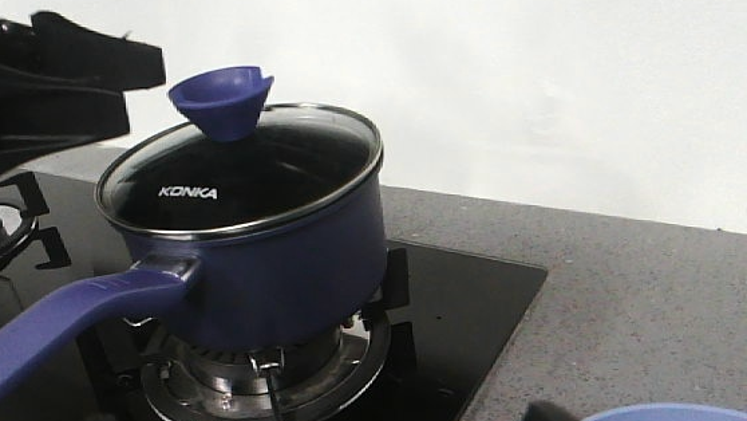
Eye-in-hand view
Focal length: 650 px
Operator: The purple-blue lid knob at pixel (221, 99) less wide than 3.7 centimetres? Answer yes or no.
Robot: No.
